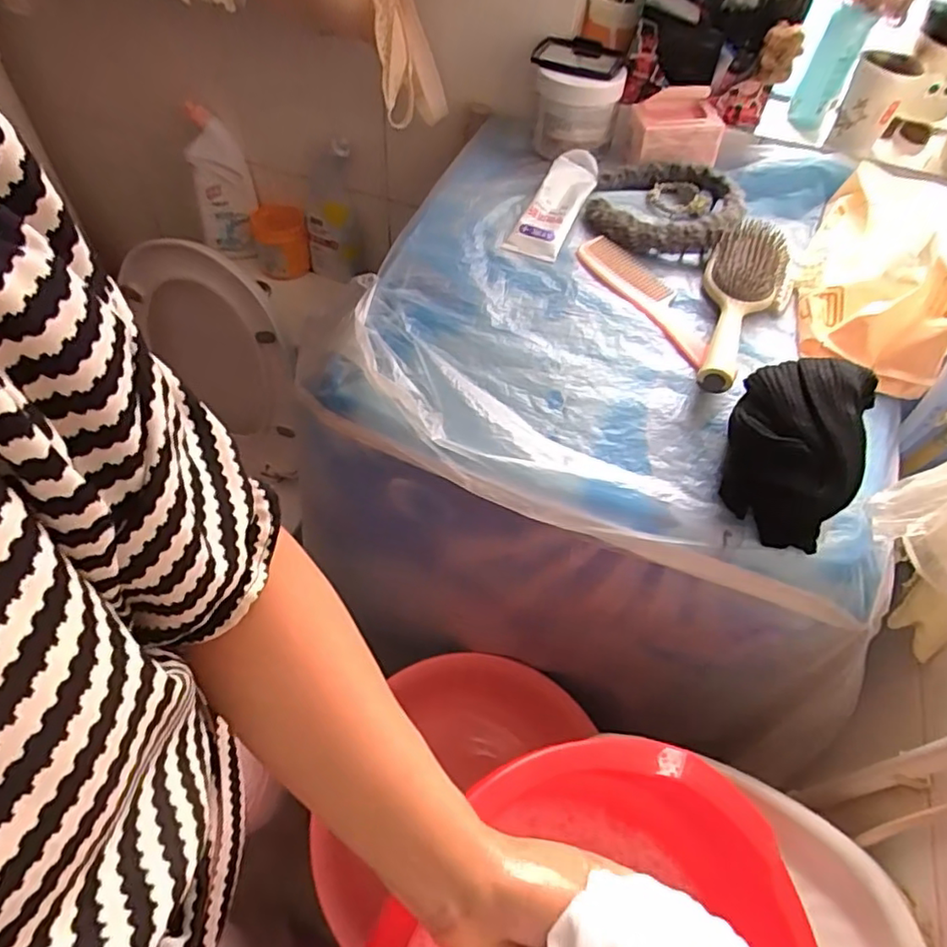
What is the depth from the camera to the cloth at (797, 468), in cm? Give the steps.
Opposite edges: (806, 358), (806, 554)
True span parallel to the image plane ≈ 15.9 cm
Span in pixels = 554 − 358 = 196 px
Focal length ≈ 620 px
Distance = focal length × true span ÷ span in pixels = 620 × 15.9 ÷ 196 = 50.3 cm
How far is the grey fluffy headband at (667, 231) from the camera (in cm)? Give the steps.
Opposite edges: (585, 206), (745, 210)
True span parallel to the image plane ≈ 17.1 cm
Span in pixels = √((745 − 585)² + (210 − 206)²) = 160 px
Distance = focal length × true span ÷ span in pixels = 620 × 17.1 ÷ 160 = 66.3 cm
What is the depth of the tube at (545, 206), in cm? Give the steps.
Opposite edges: (583, 149), (525, 256)
True span parallel to the image plane ≈ 13.0 cm
Span in pixels = √((583 − 525)² + (256 − 149)²) = 122 px
Distance = focal length × true span ÷ span in pixels = 620 × 13.0 ÷ 122 = 66.1 cm
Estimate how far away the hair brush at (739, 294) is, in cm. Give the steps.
Opposite edges: (783, 232), (696, 383)
True span parallel to the image plane ≈ 16.4 cm
Span in pixels = √((783 − 696)² + (383 − 232)²) = 174 px
Distance = focal length × true span ÷ span in pixels = 620 × 16.4 ÷ 174 = 58.4 cm
